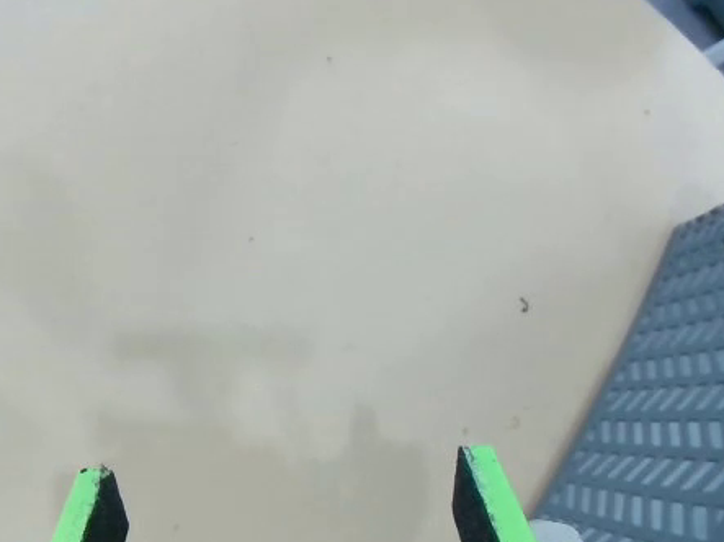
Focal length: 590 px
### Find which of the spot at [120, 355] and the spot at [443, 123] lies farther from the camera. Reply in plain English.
From the camera's viewpoint, the farther of the spot at [120, 355] and the spot at [443, 123] is the spot at [443, 123].

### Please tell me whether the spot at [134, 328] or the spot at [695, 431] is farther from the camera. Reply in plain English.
Depth comparison of the spot at [134, 328] and the spot at [695, 431]: the farther is the spot at [134, 328].

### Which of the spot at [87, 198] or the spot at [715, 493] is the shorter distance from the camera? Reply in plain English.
From the camera's viewpoint, the closer of the spot at [87, 198] and the spot at [715, 493] is the spot at [715, 493].

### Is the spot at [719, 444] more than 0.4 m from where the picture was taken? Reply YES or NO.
NO

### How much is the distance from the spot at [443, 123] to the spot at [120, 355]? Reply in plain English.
The spot at [443, 123] and the spot at [120, 355] sit about 0.184 m from each other.

